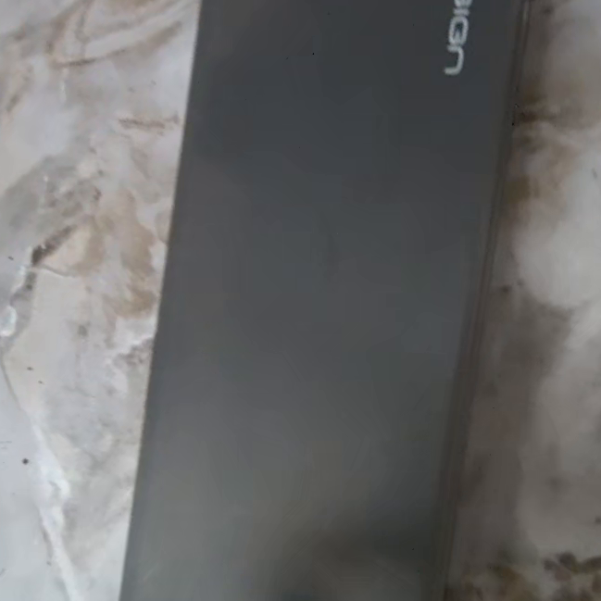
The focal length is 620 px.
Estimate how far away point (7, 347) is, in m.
0.178
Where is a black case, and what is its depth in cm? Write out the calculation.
Pixel: (360, 24)
Edge pixels: (151, 371), (466, 413)
Span in pixels = sqrt((466 - 151)^2 + (413 - 371)^2) = 318 px
Physical span: about 6.9 cm
Distance = focal length * physical span / span in pixels = 620 * 6.9 / 318 = 13.5 cm
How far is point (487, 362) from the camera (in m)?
0.142
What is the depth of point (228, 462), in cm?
12.9
